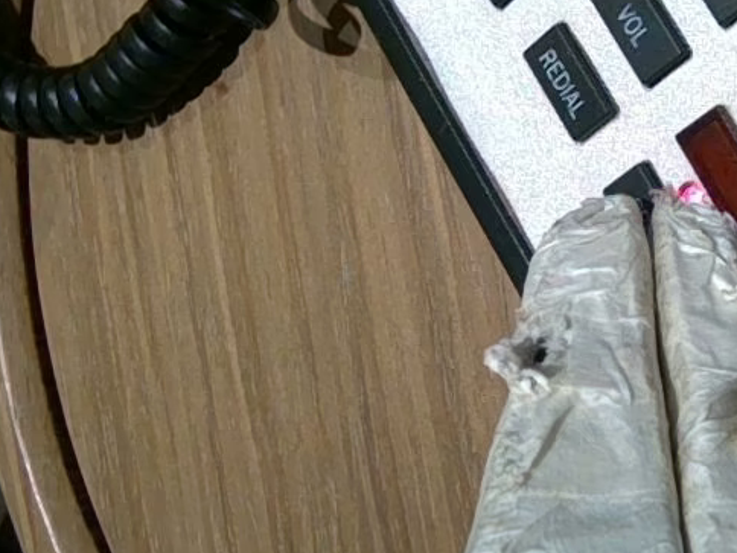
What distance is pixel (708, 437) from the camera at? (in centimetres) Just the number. 8.7
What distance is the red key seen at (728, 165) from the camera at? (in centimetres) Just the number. 11.5
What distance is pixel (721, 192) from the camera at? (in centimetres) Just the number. 11.7
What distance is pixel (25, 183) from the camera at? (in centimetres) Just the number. 24.9
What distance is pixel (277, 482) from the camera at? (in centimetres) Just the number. 20.9
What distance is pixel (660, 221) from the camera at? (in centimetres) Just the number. 11.3
